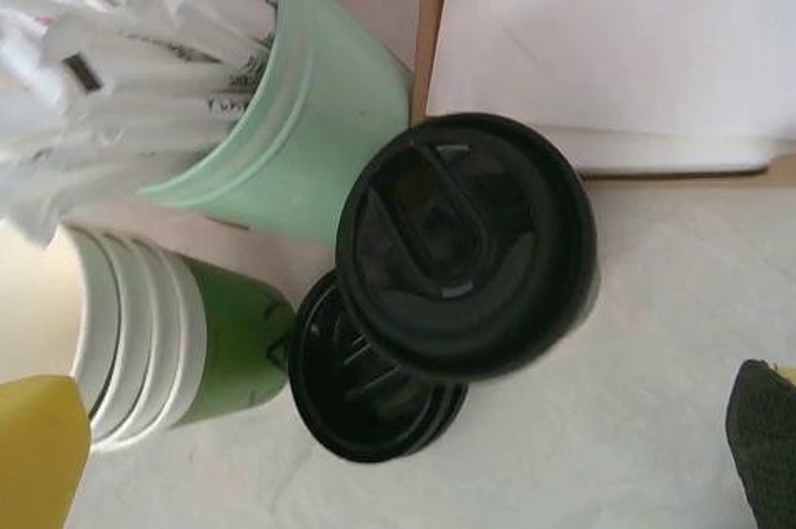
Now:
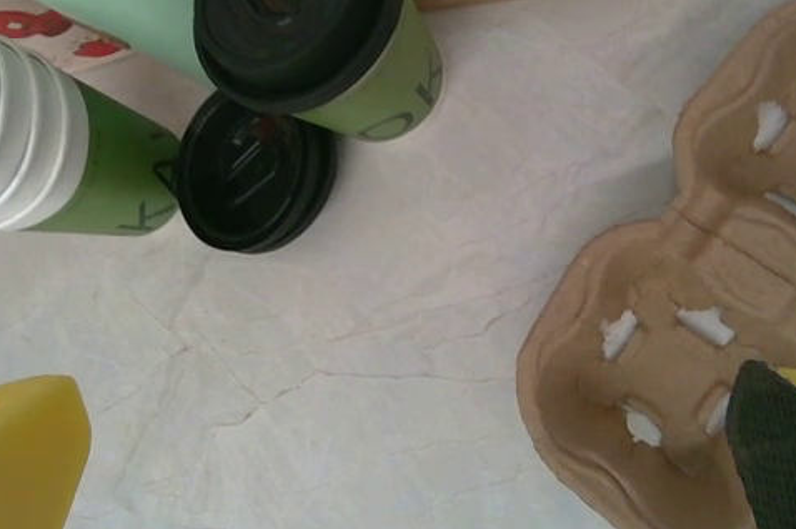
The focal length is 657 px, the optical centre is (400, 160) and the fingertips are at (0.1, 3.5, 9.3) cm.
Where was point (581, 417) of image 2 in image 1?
out of view
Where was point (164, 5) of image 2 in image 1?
[301, 200]
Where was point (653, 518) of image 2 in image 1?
out of view
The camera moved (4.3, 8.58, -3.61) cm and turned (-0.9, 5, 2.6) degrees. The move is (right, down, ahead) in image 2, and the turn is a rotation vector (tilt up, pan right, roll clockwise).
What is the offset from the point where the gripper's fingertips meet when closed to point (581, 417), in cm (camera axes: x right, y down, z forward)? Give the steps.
In image 1: out of view, so can't triangulate
Estimated depth ≈ 26.3 cm
Right of the camera = (x − centre x) × depth / focal length = (581 − 400) × 26.3 / 657 = 7.2 cm
Down from the camera = (y − centre y) × depth / focal length = (417 − 160) × 26.3 / 657 = 10.3 cm
From the fingertips = (right, down, depth) − fingertips = (7.2, 10.3, 26.3) − (0.1, 3.5, 9.3) = (7.1, 6.8, 17.0) cm
Would closing now pinch that exact spot? no
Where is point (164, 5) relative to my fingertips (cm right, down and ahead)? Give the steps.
In image 1: (301, 200)
Lens distortion: small
Without the rotation = (301, 200) rotated by (0.9, -5, -2.6) degrees = (243, 196)
Parallax in y = 196 − 5 = 191 px
Pixels from centre = 196 − 160 = 36 px
Depth = (focal length × move down − pixels from centre × move ahead) / parallax = (657 × 8.58 − 36 × (-3.61)) / 191 = (5637.06 − (-129.96)) / 191 = 5767.02 / 191 = 30.2 cm
Right of the camera = (x − centre x) × depth / focal length = (164 − 400) × 30.2 / 657 = -10.8 cm
Down from the camera = (y − centre y) × depth / focal length = (5 − 160) × 30.2 / 657 = -7.1 cm
From the fingertips = (right, down, depth) − fingertips = (-10.8, -7.1, 30.2) − (0.1, 3.5, 9.3) = (-10.9, -10.6, 20.9) cm
Would closing now pinch that exact spot? no
